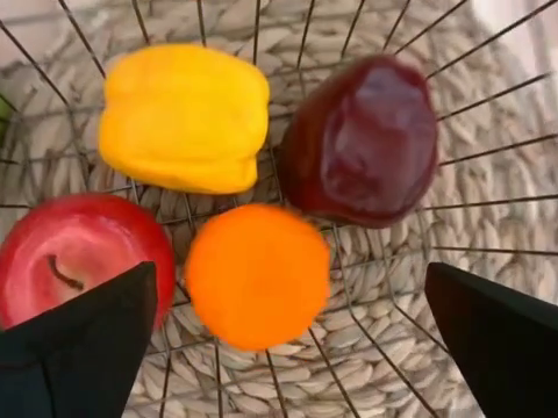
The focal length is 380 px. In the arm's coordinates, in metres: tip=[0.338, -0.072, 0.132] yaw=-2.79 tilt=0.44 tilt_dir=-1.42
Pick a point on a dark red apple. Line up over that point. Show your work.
Dark red apple: at (365, 138)
Spot straight below the gripper: (271, 261)
Offset right in the picture ≈ 0.041 m
Offset up in the picture ≈ 0.055 m
Picture right, in the arm's axes = (cos(yaw), sin(yaw)) = (cos(-2.79), sin(-2.79)) = (-0.939, -0.344)
Picture up, in the arm's axes = (-sin(yaw), cos(yaw)) = (0.344, -0.939)
Move = offset right × picture right + offset up × picture up = 0.041 × (-0.939, -0.344) + 0.055 × (0.344, -0.939) = (-0.020, -0.066) m
Target = tip + move = (0.338, -0.072) + (-0.020, -0.066) = (0.318, -0.138) m
Distance to move = √((-0.020)² + (-0.066)²) = 0.069 m
Lined up before the move (within 0.02 m)? 0.069 ≥ 0.02, so no
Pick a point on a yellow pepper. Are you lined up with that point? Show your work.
Yellow pepper: at (184, 116)
Spot straight below the gripper: (271, 261)
Offset right in the picture ≈ -0.039 m
Offset up in the picture ≈ 0.062 m
Picture right, in the arm's axes = (cos(yaw), sin(yaw)) = (cos(-2.79), sin(-2.79)) = (-0.939, -0.344)
Picture up, in the arm's axes = (-sin(yaw), cos(yaw)) = (0.344, -0.939)
Move = offset right × picture right + offset up × picture up = -0.039 × (-0.939, -0.344) + 0.062 × (0.344, -0.939) = (0.058, -0.045) m
Target = tip + move = (0.338, -0.072) + (0.058, -0.045) = (0.396, -0.117) m
Distance to move = √(0.058² + (-0.045)²) = 0.073 m
Lined up (within 0.02 m)? 0.073 ≥ 0.02, so no
